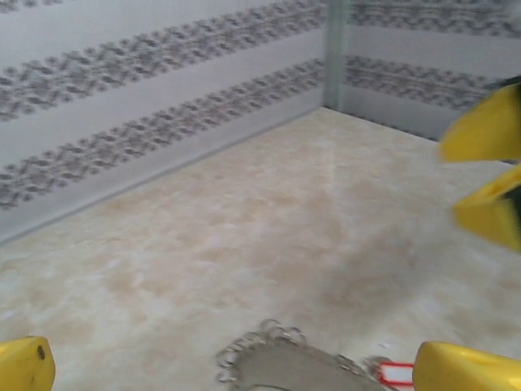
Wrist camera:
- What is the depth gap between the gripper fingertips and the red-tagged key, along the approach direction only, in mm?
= 178
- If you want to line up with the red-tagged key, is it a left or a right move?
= right
